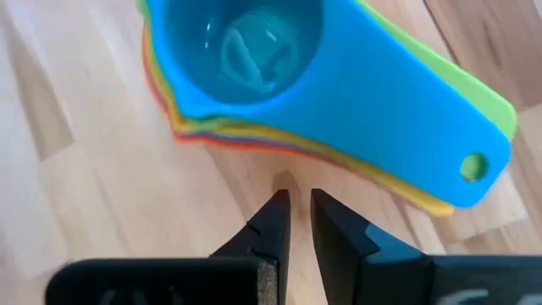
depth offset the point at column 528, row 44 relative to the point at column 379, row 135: 4.7 cm
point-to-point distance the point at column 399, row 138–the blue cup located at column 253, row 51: 6.3 cm
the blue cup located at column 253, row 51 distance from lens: 10.7 cm
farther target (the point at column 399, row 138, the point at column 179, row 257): The point at column 179, row 257
